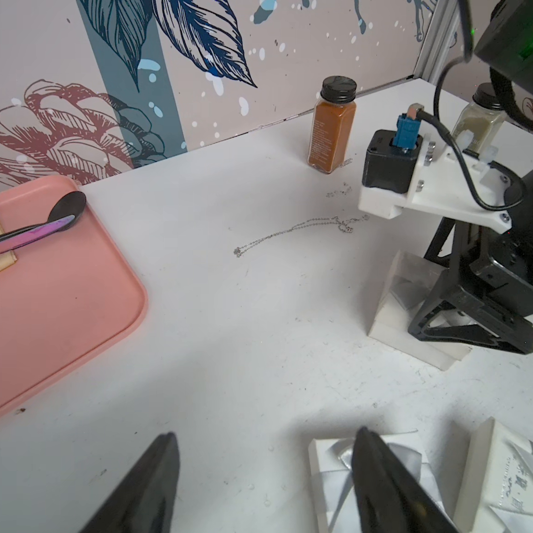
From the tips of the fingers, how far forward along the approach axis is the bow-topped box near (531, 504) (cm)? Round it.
That'd be 4 cm.
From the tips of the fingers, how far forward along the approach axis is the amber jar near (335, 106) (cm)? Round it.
That'd be 36 cm.
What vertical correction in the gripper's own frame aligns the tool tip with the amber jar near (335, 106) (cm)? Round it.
The up/down offset of the amber jar near (335, 106) from the tool axis, in gripper coordinates, is 8 cm up.
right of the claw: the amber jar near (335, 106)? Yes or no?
Yes
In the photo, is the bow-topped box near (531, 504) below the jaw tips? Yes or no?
Yes.
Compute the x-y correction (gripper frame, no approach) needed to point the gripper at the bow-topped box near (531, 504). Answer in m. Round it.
It's 0.16 m to the right and 0.12 m down.
